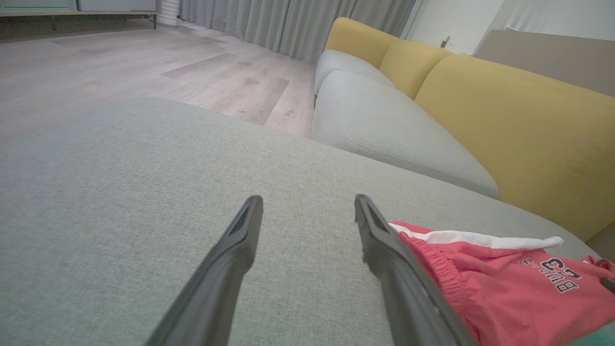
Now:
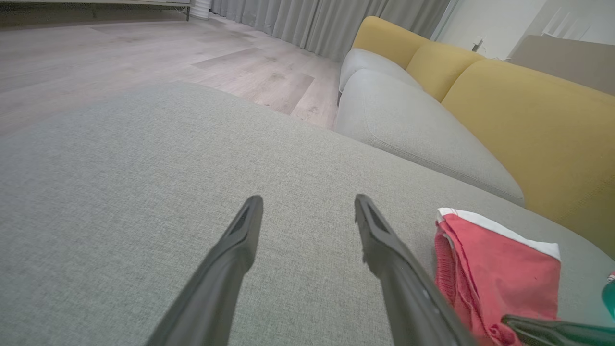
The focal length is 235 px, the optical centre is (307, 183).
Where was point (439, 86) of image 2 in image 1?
[411, 84]
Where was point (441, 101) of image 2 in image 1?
[414, 98]
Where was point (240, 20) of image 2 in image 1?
[210, 26]
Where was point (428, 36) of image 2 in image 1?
[398, 35]
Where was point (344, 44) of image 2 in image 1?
[317, 46]
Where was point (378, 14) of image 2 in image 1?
[349, 14]
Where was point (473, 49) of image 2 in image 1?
[442, 45]
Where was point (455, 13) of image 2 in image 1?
[422, 11]
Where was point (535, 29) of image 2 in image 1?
[498, 23]
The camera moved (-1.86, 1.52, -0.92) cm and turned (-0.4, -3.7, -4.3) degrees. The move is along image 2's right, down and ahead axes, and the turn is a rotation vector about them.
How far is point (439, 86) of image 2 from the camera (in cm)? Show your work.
Match in image 1: (411, 84)
Lens distortion: small
Corrected for the turn = (411, 84) rotated by (0.4, 3.7, 4.3) degrees = (438, 88)
Parallax in y = 88 - 86 = 2 px, too small to triangulate
Estimated depth ≈ 159.0 cm
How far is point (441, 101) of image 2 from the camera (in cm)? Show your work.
Match in image 1: (414, 98)
Lens distortion: small
Corrected for the turn = (414, 98) rotated by (0.4, 3.7, 4.3) degrees = (440, 102)
Parallax in x = 440 - 441 = -1 px, too small to triangulate
Estimated depth ≈ 156.7 cm
